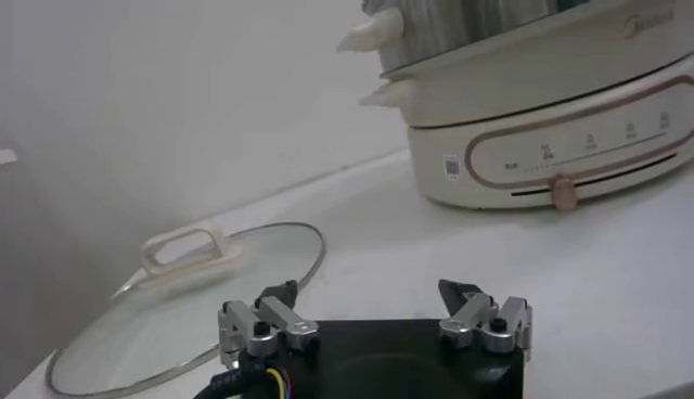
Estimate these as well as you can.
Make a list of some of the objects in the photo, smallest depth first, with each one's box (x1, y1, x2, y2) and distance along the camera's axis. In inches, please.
1. white electric cooker: [338, 0, 694, 209], 10.7 in
2. glass pot lid: [46, 222, 325, 399], 13.4 in

